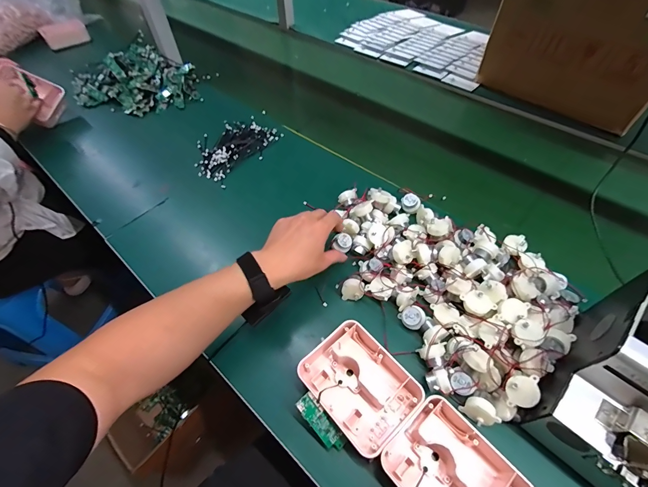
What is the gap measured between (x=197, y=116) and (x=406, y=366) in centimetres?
71.8

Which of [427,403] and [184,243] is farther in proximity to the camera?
[184,243]

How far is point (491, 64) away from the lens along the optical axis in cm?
77.4

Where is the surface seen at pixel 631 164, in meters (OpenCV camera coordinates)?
(0.790, -0.202, 0.818)

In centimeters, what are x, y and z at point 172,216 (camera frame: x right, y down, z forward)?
(-29.5, -5.3, 62.1)

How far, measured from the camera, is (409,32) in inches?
39.79

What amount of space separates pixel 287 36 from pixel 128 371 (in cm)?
115.6

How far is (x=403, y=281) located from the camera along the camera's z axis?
46.5cm

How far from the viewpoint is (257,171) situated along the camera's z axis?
26.23 inches

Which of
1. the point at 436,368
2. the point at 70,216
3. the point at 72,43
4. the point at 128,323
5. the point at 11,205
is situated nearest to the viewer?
the point at 128,323

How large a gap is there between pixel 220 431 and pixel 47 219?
2.351 feet

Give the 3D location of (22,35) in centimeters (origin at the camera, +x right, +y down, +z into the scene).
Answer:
(-96.3, -66.5, 101.9)

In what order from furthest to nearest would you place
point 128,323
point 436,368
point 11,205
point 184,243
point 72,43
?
point 72,43 → point 11,205 → point 184,243 → point 436,368 → point 128,323

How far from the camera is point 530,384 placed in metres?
0.347

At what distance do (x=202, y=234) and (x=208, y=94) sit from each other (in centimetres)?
41.9

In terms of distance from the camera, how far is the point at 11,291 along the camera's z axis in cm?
80.1

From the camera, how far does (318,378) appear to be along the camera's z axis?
0.407m

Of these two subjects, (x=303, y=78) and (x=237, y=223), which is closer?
(x=237, y=223)

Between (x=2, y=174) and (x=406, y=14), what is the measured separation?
4.019 ft

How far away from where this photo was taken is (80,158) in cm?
74.3

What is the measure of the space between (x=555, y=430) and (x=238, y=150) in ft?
2.190

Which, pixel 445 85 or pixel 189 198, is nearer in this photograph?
pixel 189 198

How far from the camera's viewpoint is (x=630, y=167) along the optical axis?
0.825 metres
